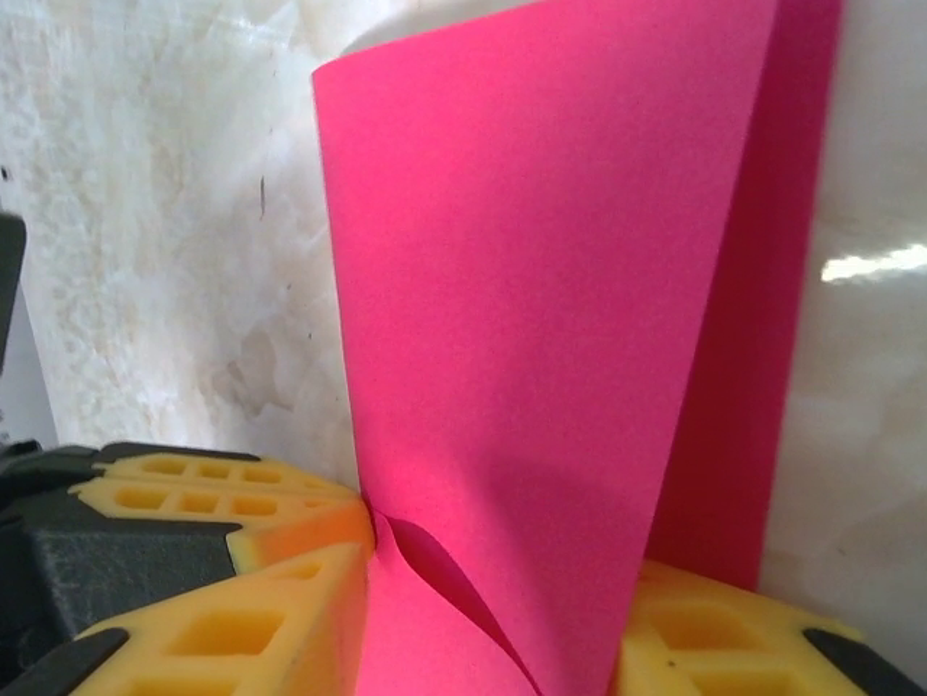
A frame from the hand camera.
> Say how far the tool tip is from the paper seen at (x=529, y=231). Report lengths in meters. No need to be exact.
Approximately 0.06 m.
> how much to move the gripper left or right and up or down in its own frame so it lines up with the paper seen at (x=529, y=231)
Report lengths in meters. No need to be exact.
0.01 m to the right and 0.05 m up.
